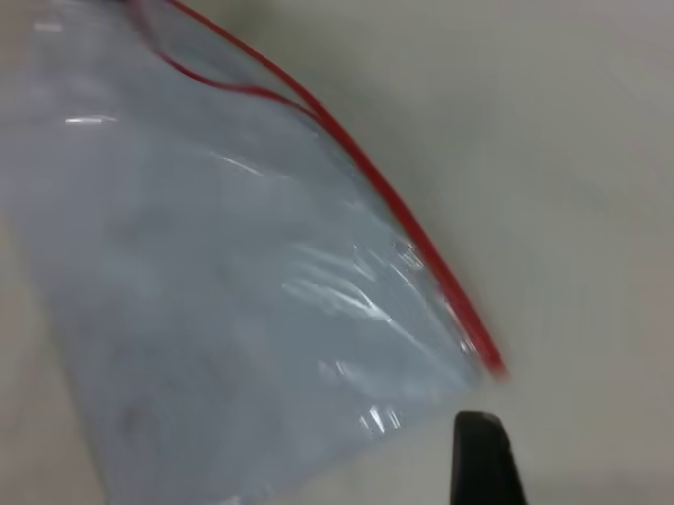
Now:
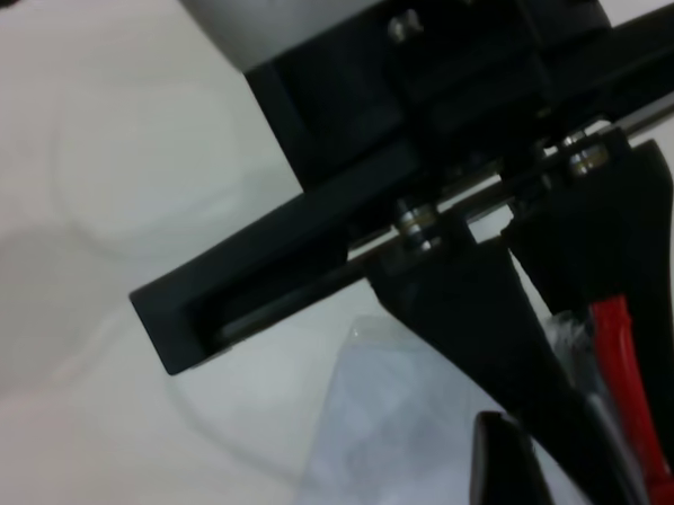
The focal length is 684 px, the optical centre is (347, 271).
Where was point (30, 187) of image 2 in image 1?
out of view
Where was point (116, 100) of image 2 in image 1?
out of view
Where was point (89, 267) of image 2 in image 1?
out of view
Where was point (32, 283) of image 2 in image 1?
out of view
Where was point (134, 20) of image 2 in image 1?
out of view
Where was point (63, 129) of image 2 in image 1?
out of view
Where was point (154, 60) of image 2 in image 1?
out of view
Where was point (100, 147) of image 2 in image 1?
out of view
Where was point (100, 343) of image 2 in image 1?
out of view
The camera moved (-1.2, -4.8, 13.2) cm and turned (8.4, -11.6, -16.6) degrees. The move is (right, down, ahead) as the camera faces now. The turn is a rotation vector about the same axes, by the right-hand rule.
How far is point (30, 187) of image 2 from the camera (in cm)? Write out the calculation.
Match in image 1: out of view, so can't triangulate
Depth by eye ~ 44.3 cm
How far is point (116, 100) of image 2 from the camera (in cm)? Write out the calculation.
Match in image 1: out of view, so can't triangulate
Depth by eye ~ 46.3 cm
